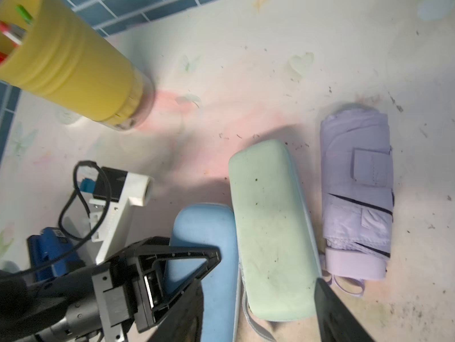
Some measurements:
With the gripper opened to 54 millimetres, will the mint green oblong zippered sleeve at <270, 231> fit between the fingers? no
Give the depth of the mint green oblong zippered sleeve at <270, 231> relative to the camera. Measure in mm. 197 millimetres, roughly.
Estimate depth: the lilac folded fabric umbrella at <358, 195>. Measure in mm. Somewhere near 187 millimetres.
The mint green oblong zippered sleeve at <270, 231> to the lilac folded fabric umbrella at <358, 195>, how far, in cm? approx 9.2 centimetres
